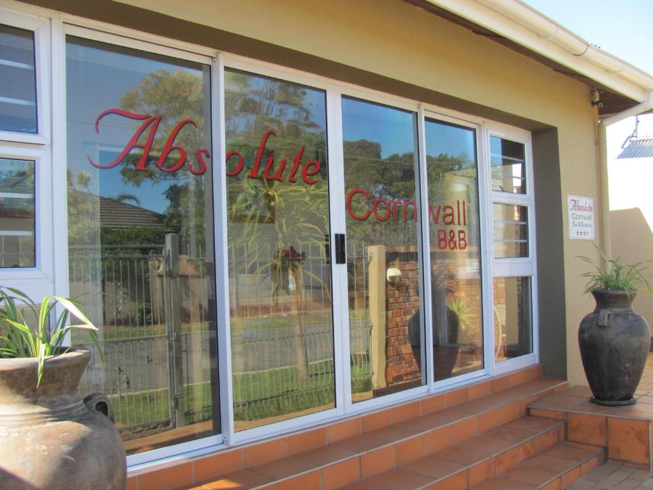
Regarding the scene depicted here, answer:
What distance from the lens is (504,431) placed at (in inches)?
172

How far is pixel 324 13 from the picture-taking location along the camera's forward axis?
352 centimetres

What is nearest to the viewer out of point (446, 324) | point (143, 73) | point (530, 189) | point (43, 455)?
point (43, 455)

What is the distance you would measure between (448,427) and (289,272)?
1562 millimetres

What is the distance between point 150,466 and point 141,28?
2187 millimetres

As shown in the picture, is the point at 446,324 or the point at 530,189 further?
the point at 530,189

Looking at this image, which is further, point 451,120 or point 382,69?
point 451,120

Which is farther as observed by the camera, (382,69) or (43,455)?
(382,69)

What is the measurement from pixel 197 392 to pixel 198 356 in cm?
20

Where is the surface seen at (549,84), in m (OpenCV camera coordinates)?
(2.15, -1.55, 5.55)

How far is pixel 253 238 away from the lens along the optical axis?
3676mm

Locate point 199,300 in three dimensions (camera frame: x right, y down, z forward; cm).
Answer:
(-73, 32, 328)

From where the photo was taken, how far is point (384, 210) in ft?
14.4

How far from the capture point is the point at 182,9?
111 inches

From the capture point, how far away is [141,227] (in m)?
3.07

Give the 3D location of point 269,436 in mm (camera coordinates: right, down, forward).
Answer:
(-335, 1126, 3381)

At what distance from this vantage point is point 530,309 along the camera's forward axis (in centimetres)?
568

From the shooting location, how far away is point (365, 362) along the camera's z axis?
13.7ft

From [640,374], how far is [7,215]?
470cm

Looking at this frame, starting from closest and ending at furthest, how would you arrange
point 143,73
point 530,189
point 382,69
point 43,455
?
point 43,455
point 143,73
point 382,69
point 530,189

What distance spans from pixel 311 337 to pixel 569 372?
3.01 m

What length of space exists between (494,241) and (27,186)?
3.99 m

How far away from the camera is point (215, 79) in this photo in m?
3.27
